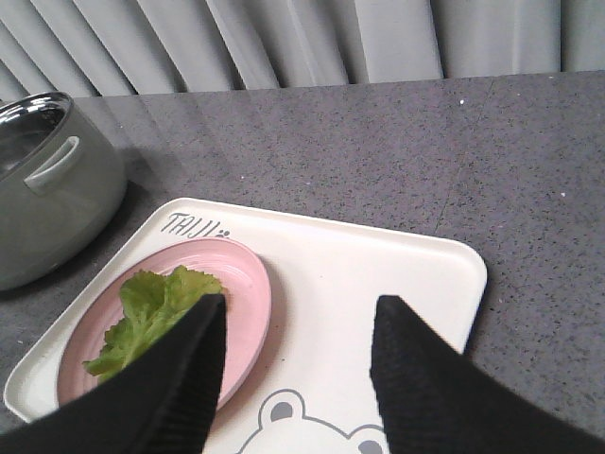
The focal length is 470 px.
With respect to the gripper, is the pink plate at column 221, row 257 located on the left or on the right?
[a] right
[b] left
[b]
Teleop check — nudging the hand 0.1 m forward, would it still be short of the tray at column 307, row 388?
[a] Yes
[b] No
[a]
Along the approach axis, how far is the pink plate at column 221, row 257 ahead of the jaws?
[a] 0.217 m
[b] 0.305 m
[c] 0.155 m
[b]
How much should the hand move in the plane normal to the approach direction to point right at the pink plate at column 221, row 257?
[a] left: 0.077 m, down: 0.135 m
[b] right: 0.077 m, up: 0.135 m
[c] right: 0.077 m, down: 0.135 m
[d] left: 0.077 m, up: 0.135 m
[a]
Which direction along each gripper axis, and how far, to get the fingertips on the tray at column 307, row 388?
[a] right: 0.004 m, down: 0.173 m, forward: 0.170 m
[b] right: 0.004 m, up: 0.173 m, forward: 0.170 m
[a]
